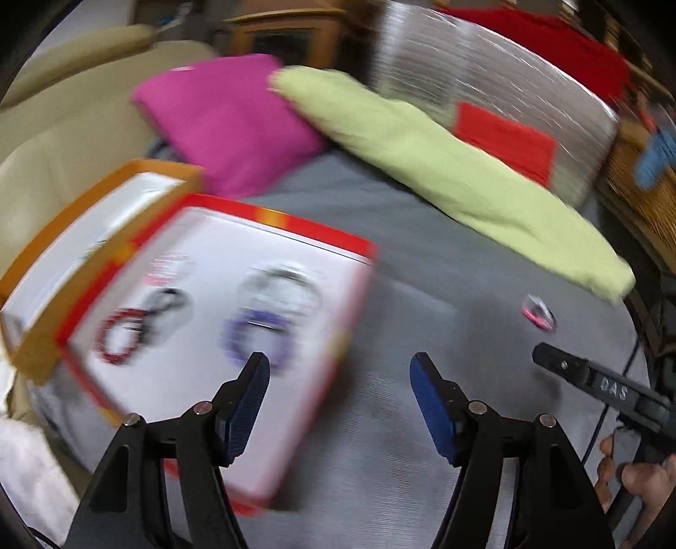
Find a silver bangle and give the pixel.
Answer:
[279,287]

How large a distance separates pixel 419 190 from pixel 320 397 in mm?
364

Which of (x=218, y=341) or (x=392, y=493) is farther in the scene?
(x=218, y=341)

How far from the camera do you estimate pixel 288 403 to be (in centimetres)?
17.3

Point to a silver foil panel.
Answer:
(485, 72)

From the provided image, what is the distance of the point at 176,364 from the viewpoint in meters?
0.177

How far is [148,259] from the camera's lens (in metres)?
0.244

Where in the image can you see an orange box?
(105, 186)

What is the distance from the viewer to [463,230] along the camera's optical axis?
38.8 centimetres

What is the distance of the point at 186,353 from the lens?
0.185 meters

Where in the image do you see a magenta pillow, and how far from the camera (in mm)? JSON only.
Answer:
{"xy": [228, 122], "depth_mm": 319}

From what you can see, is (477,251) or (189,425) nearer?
(189,425)

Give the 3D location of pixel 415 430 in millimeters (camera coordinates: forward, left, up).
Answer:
(172, -60, -108)

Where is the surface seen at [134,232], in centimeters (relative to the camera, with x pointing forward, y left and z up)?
(23.0, 23.7, 6.8)

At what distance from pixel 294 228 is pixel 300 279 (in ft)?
0.223

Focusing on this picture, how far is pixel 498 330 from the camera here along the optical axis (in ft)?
0.830

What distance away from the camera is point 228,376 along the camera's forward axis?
179 millimetres

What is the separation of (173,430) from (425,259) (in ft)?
1.029

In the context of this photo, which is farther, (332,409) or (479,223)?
(479,223)

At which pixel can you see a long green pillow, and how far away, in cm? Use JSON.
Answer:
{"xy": [443, 169], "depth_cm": 35.9}

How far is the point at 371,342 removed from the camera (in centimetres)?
22.1

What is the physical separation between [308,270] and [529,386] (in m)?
0.268

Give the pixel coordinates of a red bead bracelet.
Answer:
[118, 338]
